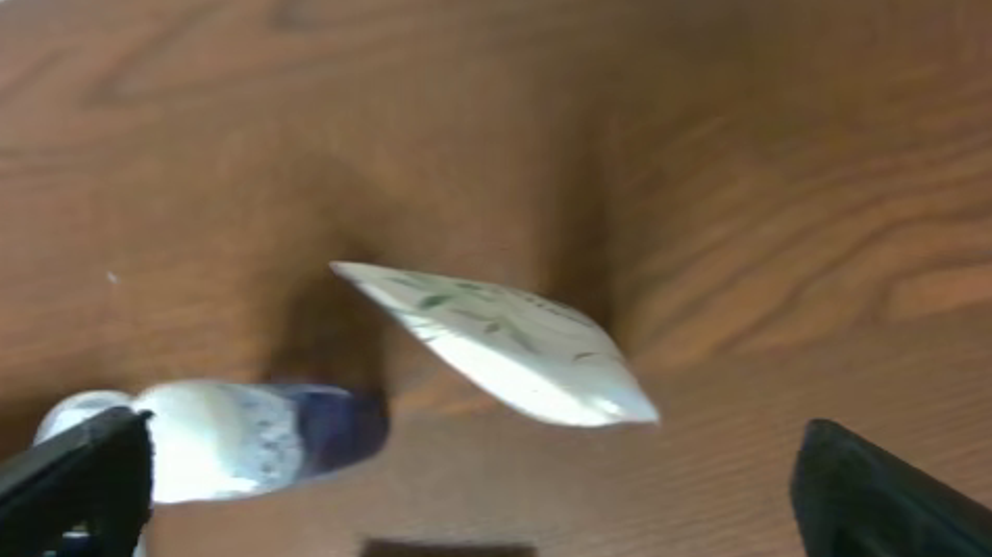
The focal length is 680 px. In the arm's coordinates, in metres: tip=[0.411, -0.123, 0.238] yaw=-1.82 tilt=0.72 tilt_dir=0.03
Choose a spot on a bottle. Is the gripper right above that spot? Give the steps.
Bottle: pixel (251, 441)
Where the gripper would land: (584, 424)
Error right in the image ≈ -0.118 m
Error up in the image ≈ -0.005 m
Image right, in the arm's axes = (cos(yaw), sin(yaw)) = (cos(-1.82), sin(-1.82)) = (-0.247, -0.969)
Image up, in the arm's axes = (-sin(yaw), cos(yaw)) = (0.969, -0.247)
Move = error right · image right + error up · image up = -0.118 · (-0.247, -0.969) + (-0.005) · (0.969, -0.247) = (0.024, 0.116) m
New position = tip + move = (0.411, -0.123) + (0.024, 0.116) = (0.435, -0.007) m
Length of the move = √(0.024² + 0.116²) = 0.118 m
Lined up (within 0.02 m)? 0.118 ≥ 0.02, so no
